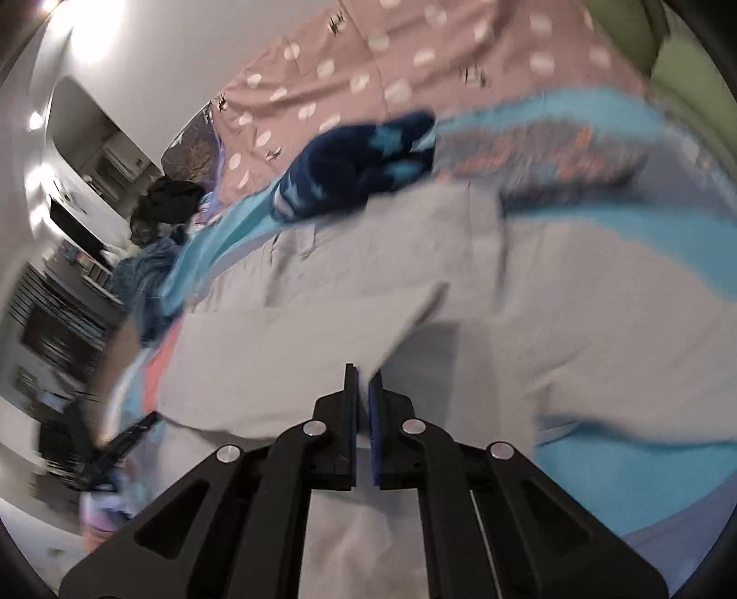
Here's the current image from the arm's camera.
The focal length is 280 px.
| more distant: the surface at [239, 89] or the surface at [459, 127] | The surface at [239, 89]. |
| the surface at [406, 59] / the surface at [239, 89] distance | 70 centimeters. |
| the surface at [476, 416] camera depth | 14 centimeters. |
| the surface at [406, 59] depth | 58 centimeters. |
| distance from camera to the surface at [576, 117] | 30 centimeters. |
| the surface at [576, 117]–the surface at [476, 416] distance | 50 centimeters. |
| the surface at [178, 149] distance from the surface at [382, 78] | 108 centimeters. |
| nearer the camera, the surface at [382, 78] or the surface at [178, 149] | The surface at [382, 78]. |
